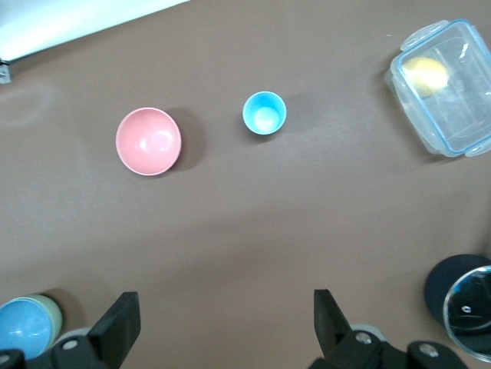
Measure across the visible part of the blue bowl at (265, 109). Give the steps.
Actual size ≈ 8.8 cm
Edges: (264, 91), (264, 134)
Size in the image = 134 - 91 = 43 px
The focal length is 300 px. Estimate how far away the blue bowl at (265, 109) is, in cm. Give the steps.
Distance = focal length * actual size / size in the image = 300 * 8.8 / 43 = 61.4 cm
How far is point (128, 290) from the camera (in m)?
0.668
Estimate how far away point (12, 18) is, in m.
0.599
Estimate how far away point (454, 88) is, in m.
0.534
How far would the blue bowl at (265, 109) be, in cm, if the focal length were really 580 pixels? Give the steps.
Distance = focal length * actual size / size in the image = 580 * 8.8 / 43 = 118.7 cm
